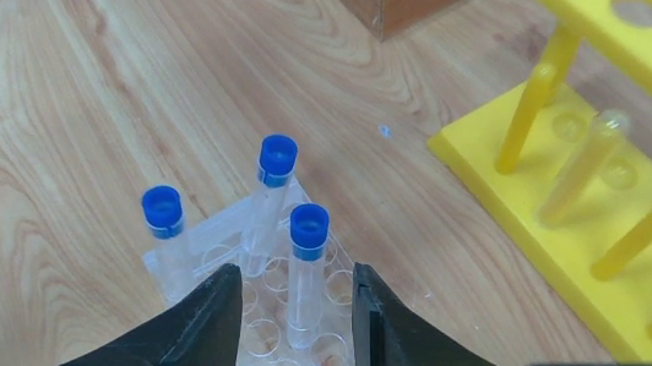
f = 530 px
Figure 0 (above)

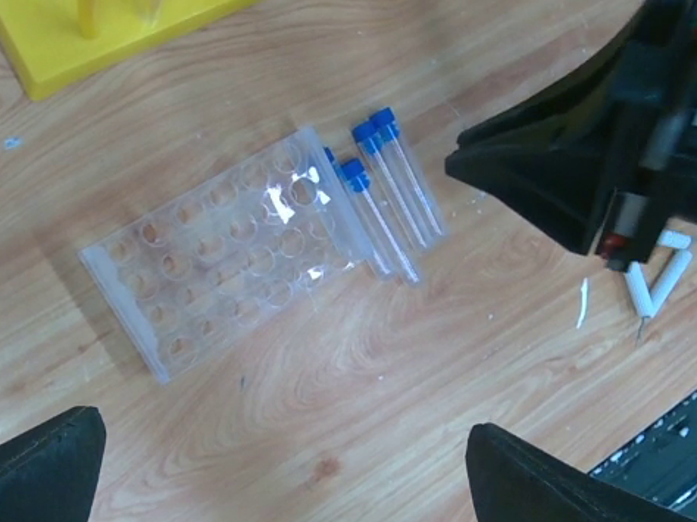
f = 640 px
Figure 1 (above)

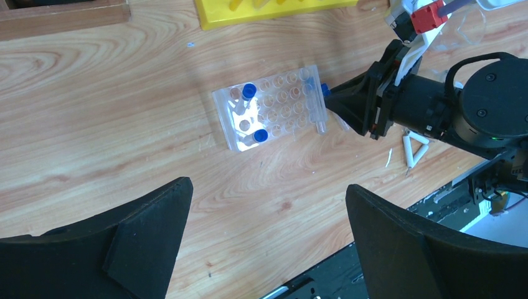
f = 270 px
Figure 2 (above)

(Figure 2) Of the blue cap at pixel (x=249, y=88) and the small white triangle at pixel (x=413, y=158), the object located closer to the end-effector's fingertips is the blue cap.
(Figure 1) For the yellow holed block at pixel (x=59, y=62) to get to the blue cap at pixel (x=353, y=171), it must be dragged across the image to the right.
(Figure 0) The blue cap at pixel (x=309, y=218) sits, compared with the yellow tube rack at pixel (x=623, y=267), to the left in the photo.
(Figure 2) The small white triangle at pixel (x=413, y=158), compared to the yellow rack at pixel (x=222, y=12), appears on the right side in the image.
